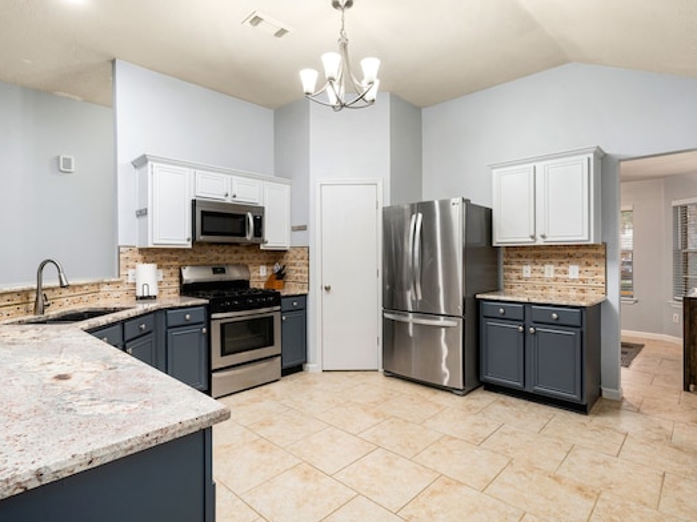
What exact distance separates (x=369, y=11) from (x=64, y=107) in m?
3.52

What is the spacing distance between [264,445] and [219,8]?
3017 mm

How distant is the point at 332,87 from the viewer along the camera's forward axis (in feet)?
8.30

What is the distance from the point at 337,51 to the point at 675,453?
12.5 feet

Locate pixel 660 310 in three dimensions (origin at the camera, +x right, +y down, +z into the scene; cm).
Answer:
(461, 74, 604)

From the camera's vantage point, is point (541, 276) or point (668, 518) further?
point (541, 276)

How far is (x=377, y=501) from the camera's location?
2.11 m

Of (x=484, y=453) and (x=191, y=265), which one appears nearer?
(x=484, y=453)

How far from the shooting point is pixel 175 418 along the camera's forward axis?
0.99 m

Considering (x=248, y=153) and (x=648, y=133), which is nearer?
(x=648, y=133)

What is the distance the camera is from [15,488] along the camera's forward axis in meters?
0.74

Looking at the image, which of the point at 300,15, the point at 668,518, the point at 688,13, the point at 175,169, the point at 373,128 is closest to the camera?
the point at 668,518

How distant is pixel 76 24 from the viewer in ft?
9.81

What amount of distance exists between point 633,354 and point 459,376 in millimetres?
3031

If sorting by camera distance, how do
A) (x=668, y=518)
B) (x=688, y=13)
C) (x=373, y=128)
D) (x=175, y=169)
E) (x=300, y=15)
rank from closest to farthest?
(x=668, y=518)
(x=688, y=13)
(x=300, y=15)
(x=175, y=169)
(x=373, y=128)

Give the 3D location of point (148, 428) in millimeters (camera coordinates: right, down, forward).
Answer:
(-467, 390, 944)

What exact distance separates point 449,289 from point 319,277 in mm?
1412

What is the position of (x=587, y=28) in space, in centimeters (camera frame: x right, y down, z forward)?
(170, -166, 289)

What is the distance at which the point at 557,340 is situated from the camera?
3250mm

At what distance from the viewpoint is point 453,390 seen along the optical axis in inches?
143

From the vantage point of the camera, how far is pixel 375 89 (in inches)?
101

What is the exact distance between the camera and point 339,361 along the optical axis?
4.33 m

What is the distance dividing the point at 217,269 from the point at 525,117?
11.2ft
